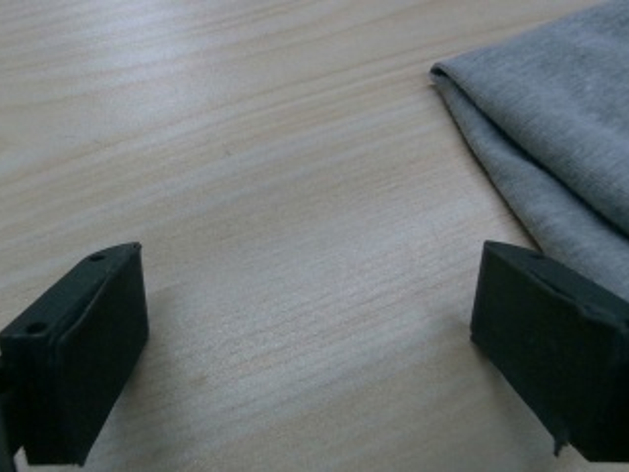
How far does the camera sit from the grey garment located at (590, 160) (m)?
0.117 m
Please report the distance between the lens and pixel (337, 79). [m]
0.146 m
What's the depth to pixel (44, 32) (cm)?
14.6 cm
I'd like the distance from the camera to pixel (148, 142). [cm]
12.6 cm
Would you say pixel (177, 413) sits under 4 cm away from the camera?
no
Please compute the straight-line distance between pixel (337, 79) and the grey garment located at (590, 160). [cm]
7.8 cm
